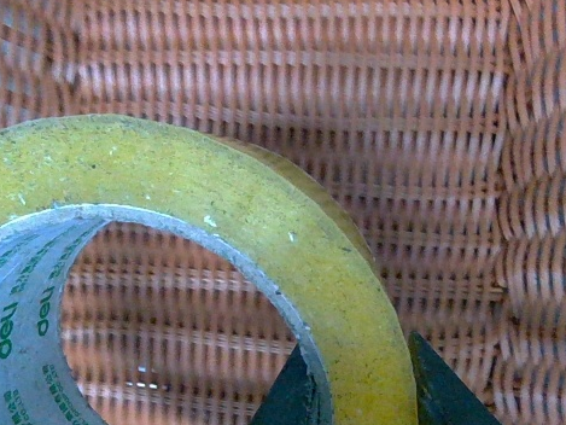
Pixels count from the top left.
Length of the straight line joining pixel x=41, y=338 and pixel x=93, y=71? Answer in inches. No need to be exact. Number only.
4

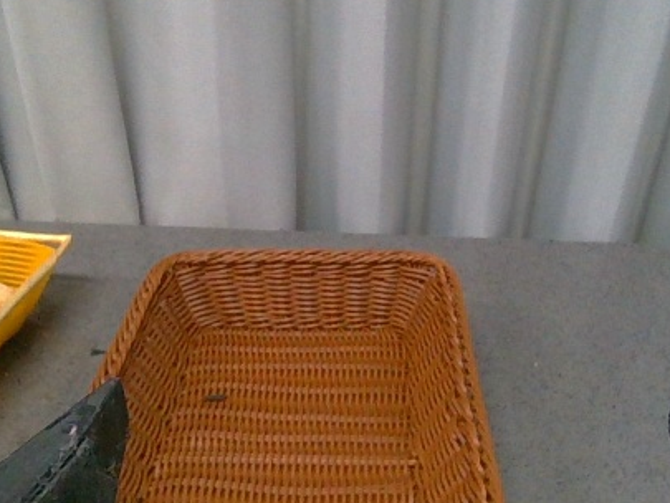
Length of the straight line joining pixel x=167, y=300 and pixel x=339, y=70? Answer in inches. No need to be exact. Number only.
11

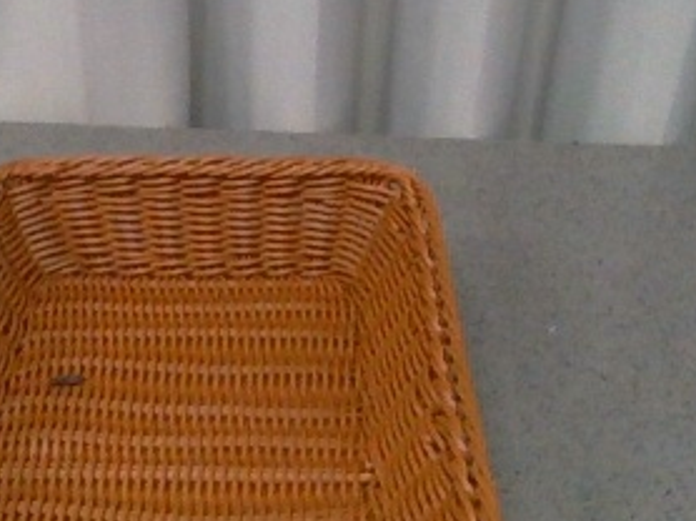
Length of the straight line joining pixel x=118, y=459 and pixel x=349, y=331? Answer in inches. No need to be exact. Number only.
5

